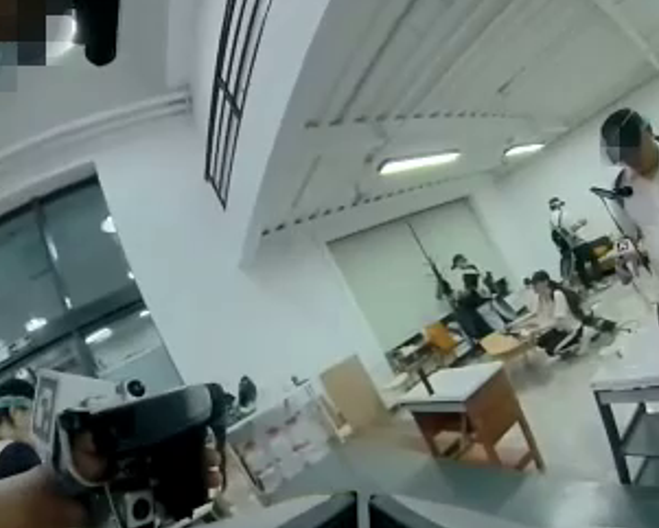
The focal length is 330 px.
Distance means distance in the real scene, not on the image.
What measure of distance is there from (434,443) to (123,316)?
3.758 meters

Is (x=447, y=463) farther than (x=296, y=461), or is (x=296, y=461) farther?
(x=296, y=461)

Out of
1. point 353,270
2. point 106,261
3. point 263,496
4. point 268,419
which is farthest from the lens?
point 353,270

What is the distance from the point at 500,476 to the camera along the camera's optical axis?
4.790ft

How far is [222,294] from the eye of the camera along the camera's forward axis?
13.213 feet

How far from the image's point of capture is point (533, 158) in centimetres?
535.7

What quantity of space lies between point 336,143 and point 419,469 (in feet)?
9.190

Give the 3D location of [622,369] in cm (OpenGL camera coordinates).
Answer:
(102.2, -32.1, -86.7)

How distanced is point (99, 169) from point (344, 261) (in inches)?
141.33

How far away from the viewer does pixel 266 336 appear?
400.8 cm

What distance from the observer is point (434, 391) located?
184.1 centimetres

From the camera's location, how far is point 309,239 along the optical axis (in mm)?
4781

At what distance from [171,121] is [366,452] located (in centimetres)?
498.9

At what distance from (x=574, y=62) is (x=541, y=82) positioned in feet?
1.475

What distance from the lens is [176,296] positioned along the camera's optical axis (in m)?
3.819

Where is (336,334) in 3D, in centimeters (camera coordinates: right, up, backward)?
(8.0, -92.4, -435.0)

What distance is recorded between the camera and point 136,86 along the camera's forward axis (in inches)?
161.26

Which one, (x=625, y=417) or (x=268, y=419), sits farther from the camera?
(x=268, y=419)

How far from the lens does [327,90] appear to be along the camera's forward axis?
2400 millimetres

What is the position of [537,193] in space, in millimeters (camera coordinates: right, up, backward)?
(3595, 1368, -5303)

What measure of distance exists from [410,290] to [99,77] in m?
5.264

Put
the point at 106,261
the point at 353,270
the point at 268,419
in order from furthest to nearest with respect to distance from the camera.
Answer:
the point at 353,270 → the point at 106,261 → the point at 268,419

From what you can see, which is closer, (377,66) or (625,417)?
(625,417)
